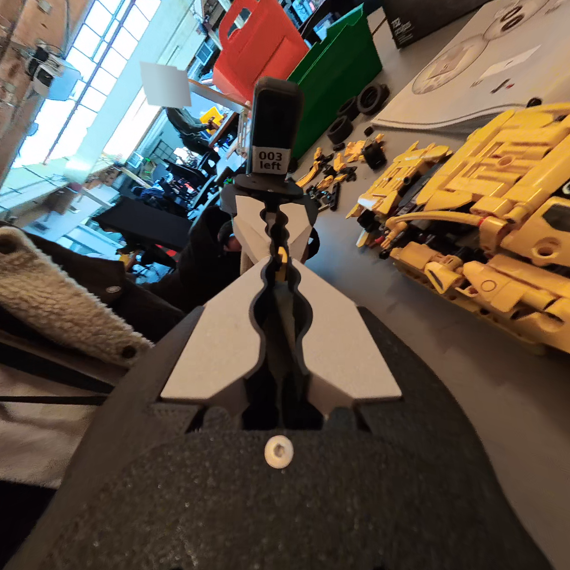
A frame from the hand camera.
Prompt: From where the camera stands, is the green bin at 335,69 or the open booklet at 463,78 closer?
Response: open booklet

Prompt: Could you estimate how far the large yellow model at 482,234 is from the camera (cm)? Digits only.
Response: 12.1

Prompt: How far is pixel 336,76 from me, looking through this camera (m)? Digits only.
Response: 0.468

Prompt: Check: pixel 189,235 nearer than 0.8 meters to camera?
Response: Yes

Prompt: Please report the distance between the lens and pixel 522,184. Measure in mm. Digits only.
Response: 113

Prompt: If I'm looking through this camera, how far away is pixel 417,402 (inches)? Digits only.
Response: 2.5

